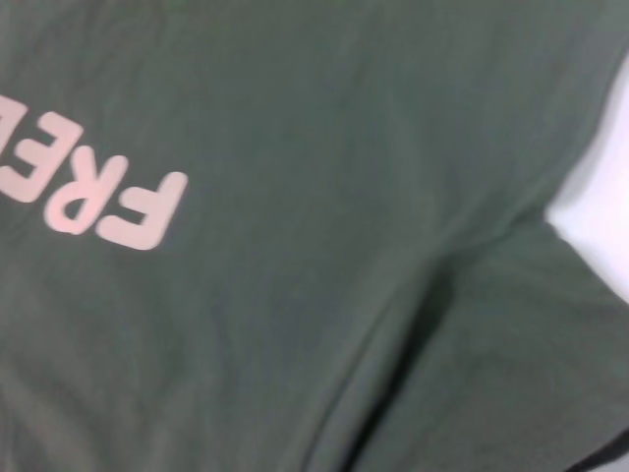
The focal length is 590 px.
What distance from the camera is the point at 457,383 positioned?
25.3cm

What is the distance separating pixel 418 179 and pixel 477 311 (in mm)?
72

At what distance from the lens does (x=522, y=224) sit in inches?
10.93

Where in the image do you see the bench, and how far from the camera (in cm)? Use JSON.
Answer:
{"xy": [599, 206], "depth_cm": 27.7}

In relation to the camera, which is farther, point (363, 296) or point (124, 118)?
point (124, 118)

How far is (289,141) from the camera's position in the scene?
0.316 metres

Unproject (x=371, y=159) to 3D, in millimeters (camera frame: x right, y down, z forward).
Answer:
(27, -40, 304)

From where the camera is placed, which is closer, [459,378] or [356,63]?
[459,378]

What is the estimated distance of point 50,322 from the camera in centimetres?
29.7

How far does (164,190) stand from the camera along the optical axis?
31.7 cm

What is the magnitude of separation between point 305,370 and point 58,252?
14.7 centimetres

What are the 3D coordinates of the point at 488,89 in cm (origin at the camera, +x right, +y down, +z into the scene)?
(8.7, -7.6, 30.8)

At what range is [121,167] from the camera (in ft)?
1.073

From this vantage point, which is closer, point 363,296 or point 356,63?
point 363,296

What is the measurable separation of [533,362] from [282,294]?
0.114 meters

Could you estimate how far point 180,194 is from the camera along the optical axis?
0.314m

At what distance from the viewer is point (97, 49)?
36.4cm

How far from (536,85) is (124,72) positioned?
0.757 ft
